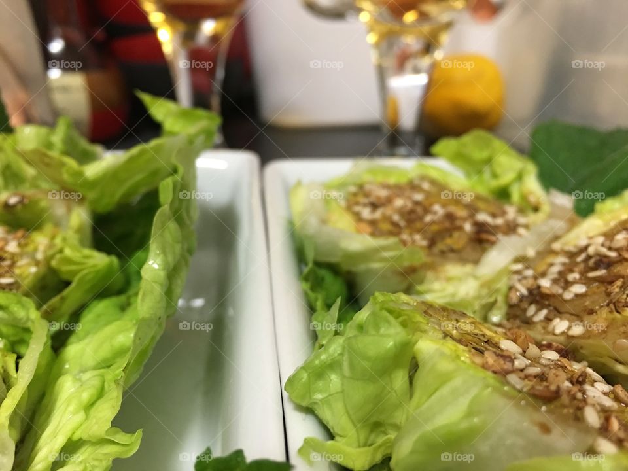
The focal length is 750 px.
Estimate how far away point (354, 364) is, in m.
0.245
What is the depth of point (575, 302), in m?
0.285
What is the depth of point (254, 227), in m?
0.318
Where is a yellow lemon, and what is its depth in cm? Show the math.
Position in the image: (463, 95)
Edges: (426, 131), (496, 64)
Size in the image = √((496 - 426)² + (131 - 64)²) = 97 px
Real size ≈ 6.1 cm
Depth = focal length · real size / size in the image = 750 · 6.1 / 97 = 47.2 cm
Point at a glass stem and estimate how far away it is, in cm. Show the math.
Position in the image: (402, 95)
Edges: (402, 44), (402, 155)
Size in the image = 155 - 44 = 111 px
Real size ≈ 7.0 cm
Depth = focal length · real size / size in the image = 750 · 7.0 / 111 = 47.3 cm
